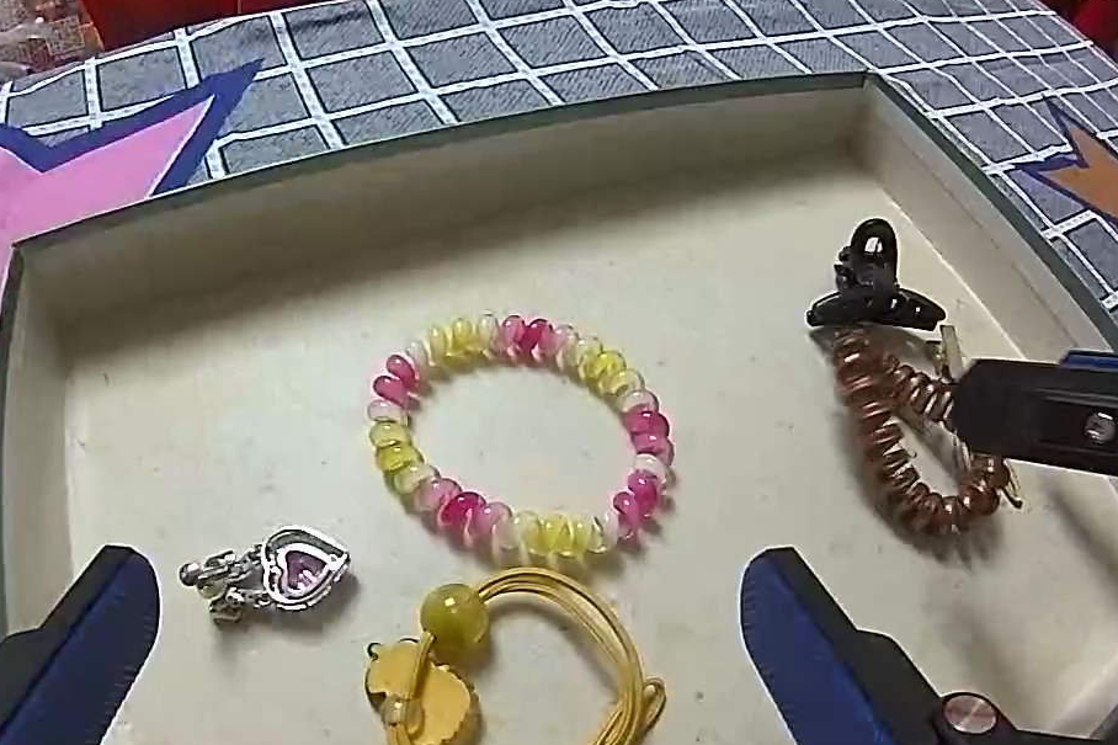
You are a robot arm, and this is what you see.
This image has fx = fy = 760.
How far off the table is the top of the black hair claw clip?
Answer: Its top is 2.5 centimeters up.
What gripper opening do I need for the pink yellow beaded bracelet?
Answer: 7.3 centimeters, roughly.
